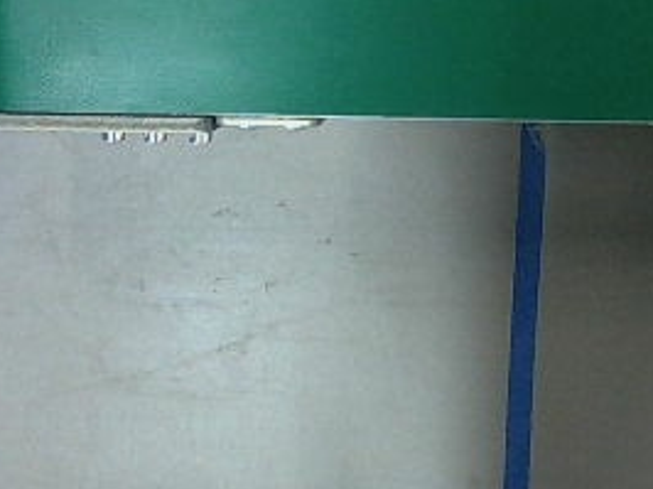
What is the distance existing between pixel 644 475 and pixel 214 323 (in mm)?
183

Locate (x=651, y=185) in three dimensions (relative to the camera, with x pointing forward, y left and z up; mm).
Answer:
(430, -125, 22)

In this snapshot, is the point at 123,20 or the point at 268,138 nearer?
the point at 123,20

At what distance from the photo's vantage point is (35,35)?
37.1 centimetres

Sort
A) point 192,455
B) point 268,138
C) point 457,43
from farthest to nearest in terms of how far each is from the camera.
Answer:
point 192,455, point 268,138, point 457,43

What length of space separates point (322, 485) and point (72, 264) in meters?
0.134

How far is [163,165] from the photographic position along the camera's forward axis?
44.8 centimetres

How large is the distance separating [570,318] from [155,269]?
0.540ft

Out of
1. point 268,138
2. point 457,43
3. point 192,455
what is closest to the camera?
point 457,43

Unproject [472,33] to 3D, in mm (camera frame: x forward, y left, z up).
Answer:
(356, -46, 67)

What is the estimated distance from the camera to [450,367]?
0.456 m

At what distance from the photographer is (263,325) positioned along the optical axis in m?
0.459

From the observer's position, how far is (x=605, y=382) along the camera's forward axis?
451 mm

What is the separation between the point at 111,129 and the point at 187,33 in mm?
40

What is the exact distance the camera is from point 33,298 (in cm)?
46.6

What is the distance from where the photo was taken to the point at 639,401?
0.451 meters

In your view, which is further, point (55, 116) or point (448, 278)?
point (448, 278)

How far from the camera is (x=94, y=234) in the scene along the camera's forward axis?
0.457m

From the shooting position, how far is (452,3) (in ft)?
1.165

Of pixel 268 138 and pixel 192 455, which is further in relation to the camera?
pixel 192 455

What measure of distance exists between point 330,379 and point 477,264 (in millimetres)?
75

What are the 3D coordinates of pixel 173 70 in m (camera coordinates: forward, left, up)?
(0.369, 0.049, 0.056)

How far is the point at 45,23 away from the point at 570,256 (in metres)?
0.212
